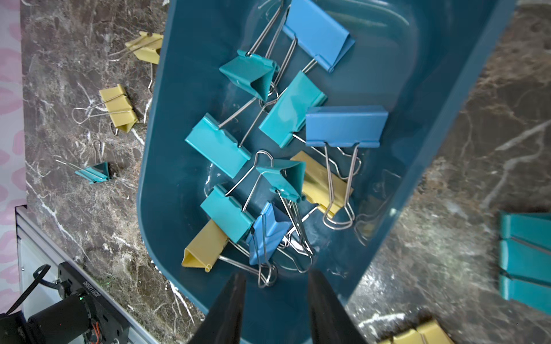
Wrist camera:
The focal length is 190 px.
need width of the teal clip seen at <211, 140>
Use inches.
1.1 in or so.
